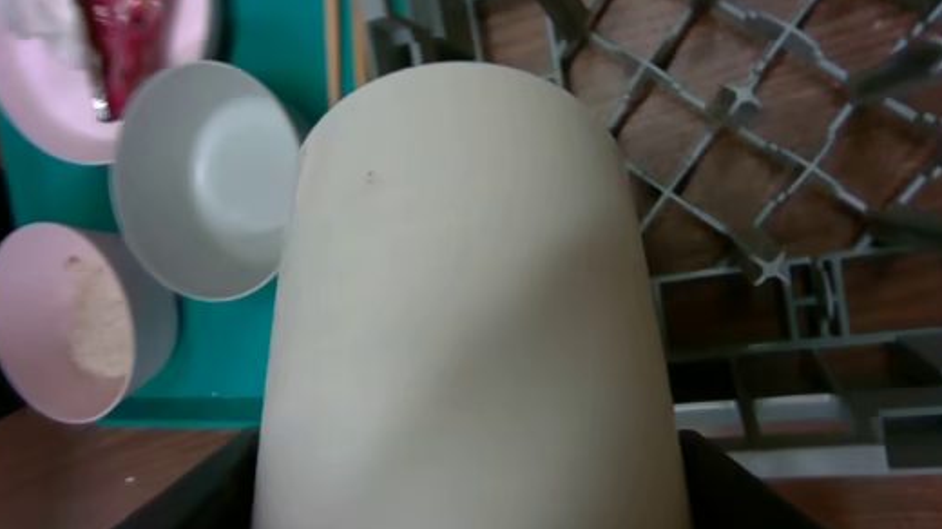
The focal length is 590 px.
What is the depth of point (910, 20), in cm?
22.6
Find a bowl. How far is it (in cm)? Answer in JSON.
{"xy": [205, 171], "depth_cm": 34.0}
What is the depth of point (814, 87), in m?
0.24
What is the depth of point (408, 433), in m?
0.07
